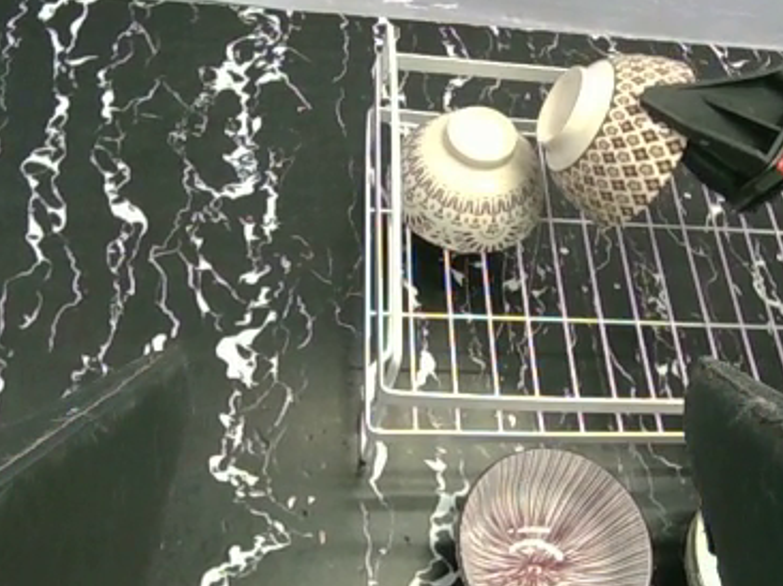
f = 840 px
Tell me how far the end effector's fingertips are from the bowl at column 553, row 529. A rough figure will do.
0.39 meters.
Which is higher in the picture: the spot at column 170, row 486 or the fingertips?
The fingertips.
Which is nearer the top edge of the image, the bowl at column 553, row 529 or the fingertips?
The fingertips.
